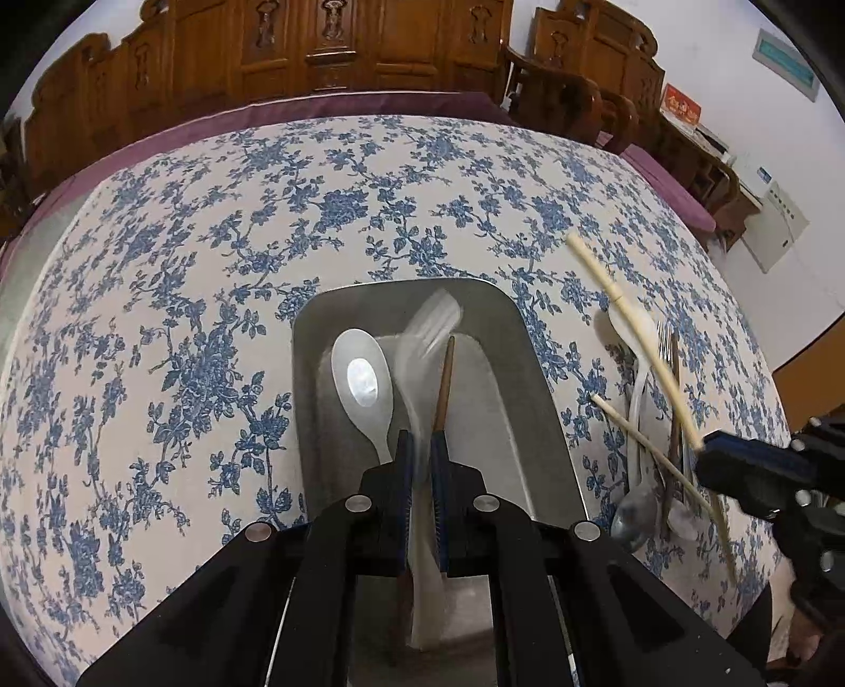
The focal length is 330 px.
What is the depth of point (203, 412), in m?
0.175
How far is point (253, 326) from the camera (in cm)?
20.9
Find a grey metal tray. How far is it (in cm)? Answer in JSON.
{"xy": [503, 425], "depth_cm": 19.9}
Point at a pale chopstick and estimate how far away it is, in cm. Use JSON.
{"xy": [600, 401], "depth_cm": 21.1}
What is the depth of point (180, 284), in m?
0.218
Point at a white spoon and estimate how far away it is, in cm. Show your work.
Pixel: (359, 365)
Edges: (342, 404), (392, 387)
Size in the image = sqrt((392 - 342)^2 + (404 - 387)^2) = 53 px
Physical size ≈ 2.9 cm
Distance = focal length * physical size / size in the image = 330 * 2.9 / 53 = 18.1 cm
